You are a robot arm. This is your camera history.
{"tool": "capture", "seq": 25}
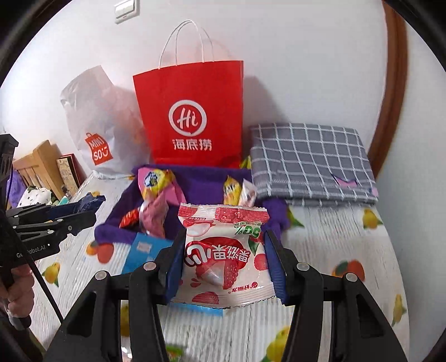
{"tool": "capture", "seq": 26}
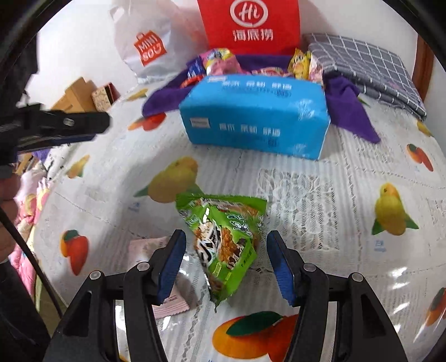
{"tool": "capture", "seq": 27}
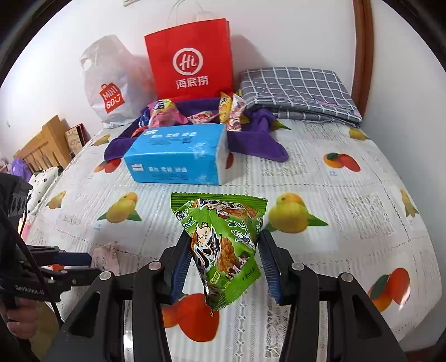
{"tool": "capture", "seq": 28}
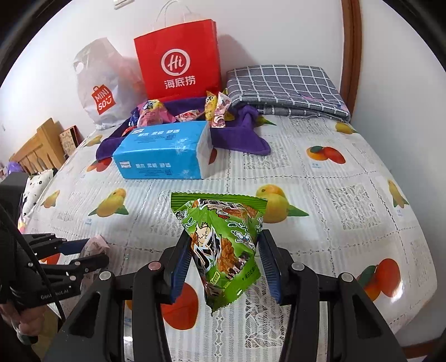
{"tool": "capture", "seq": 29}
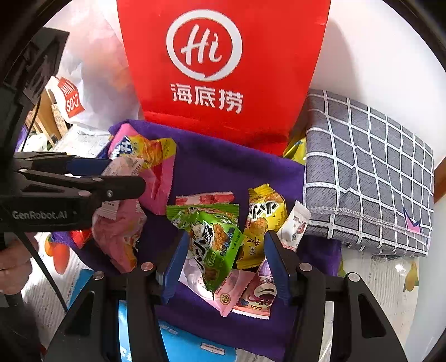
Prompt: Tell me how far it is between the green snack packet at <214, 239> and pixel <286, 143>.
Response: 6.2 inches

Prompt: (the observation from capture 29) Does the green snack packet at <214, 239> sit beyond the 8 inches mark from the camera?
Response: no

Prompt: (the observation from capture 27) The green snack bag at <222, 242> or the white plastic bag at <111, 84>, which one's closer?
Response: the green snack bag

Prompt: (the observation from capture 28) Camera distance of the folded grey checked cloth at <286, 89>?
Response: 15.8 inches

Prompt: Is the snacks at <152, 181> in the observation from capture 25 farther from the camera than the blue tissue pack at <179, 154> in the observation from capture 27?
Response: yes

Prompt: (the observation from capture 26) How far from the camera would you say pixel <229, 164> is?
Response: 7.1 inches

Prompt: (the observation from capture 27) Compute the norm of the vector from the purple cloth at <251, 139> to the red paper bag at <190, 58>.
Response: 12.0 inches

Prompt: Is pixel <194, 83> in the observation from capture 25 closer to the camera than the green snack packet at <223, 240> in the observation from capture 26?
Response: no

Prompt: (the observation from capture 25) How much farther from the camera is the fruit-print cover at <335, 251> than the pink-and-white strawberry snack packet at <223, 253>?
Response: 6.6 inches

